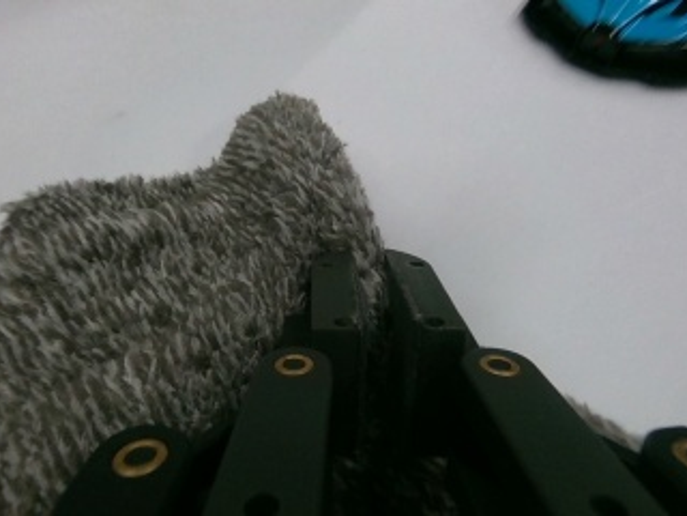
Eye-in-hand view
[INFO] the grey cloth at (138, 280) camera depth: 90 mm
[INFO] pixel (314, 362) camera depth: 68 mm
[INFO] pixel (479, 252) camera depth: 135 mm
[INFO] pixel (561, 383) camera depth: 116 mm
